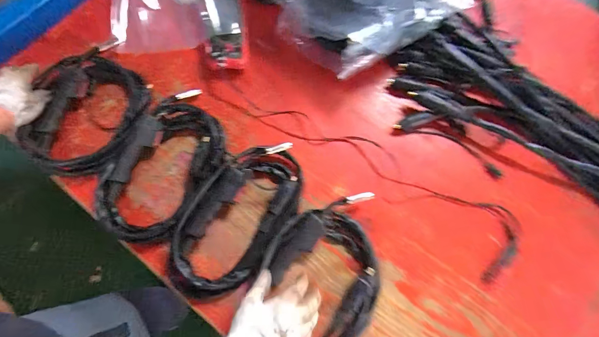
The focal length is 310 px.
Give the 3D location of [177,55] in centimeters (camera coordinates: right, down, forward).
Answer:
(-29.3, -27.0, 73.5)

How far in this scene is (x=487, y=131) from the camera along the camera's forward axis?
72.3 cm

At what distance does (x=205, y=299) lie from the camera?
59.6 cm

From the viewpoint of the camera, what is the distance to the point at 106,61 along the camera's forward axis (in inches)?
27.37

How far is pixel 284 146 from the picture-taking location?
0.657 meters

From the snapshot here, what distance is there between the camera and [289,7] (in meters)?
0.711

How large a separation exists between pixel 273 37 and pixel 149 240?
538mm

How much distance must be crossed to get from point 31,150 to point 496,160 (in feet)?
3.239

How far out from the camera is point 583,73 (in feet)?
2.583

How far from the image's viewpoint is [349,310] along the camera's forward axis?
58.7 cm

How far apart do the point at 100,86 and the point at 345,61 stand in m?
0.556

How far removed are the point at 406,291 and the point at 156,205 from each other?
548 millimetres

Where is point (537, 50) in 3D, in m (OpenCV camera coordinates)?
(0.594, -0.295, 0.780)

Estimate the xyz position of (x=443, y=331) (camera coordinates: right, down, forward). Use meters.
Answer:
(0.284, 0.321, 0.614)

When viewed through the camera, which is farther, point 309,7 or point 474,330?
point 309,7

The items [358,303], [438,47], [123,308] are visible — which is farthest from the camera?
[438,47]

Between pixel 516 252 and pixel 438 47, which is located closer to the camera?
pixel 516 252

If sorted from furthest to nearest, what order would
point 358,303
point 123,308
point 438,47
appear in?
1. point 438,47
2. point 123,308
3. point 358,303

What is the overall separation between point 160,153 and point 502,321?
2.558ft

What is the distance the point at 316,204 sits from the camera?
2.119 ft

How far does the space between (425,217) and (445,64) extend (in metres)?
0.376

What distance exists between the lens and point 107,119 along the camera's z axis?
2.256ft

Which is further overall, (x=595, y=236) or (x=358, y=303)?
(x=595, y=236)
